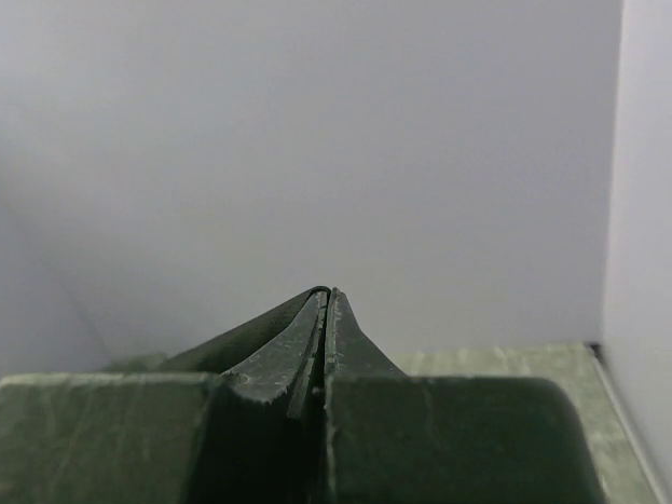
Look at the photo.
- How far is pixel [108, 337] from where the picture was taken?
- From where the picture was taken, pixel [108, 337] is about 1.131 meters away.
- I'd like to know which is nearer the camera: pixel [162, 215] or pixel [480, 72].
- Of the two, pixel [162, 215] and pixel [480, 72], the one nearest the camera is pixel [480, 72].
- Determine whether pixel [62, 263] is positioned farther from the camera than pixel [3, 118].
- Yep
- depth from camera for pixel [639, 315]
- The image puts pixel [639, 315] at a depth of 0.671 meters.
- Find the distance between pixel [108, 337] and pixel [480, 72].
- Between pixel [108, 337] and pixel [480, 72], the distance is 1.083 meters.
- How far is it from pixel [11, 116] over to pixel [162, 215]?
- A string stretched from pixel [11, 116] to pixel [162, 215] would measure 0.338 meters.
